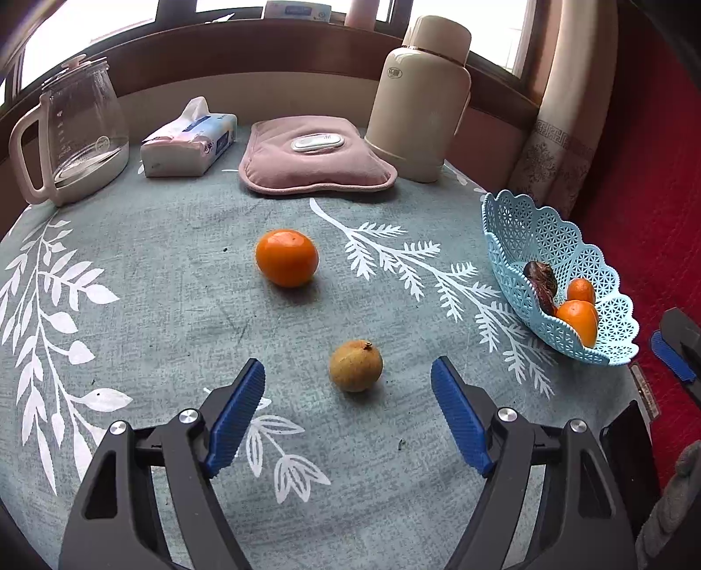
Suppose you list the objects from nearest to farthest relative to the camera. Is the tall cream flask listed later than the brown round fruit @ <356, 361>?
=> yes
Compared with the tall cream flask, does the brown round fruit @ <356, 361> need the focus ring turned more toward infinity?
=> no
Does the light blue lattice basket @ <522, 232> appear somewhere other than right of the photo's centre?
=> no
